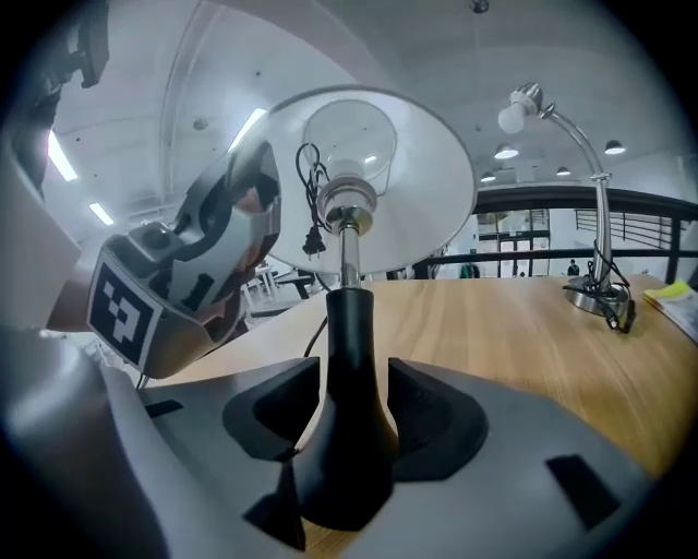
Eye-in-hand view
Let me know the depth of point column 474, row 337. -> 8.5 in
Depth reading at point column 488, row 348? -> 7.3 in
Not the pixel distance, the real one: how far is point column 321, row 354 from point column 279, row 357? -> 3.4 in
Looking at this photo, what's the depth of point column 390, row 341? -> 10.7 in
Straight-line distance, point column 286, row 371 to point column 390, row 341? -> 9.1 in
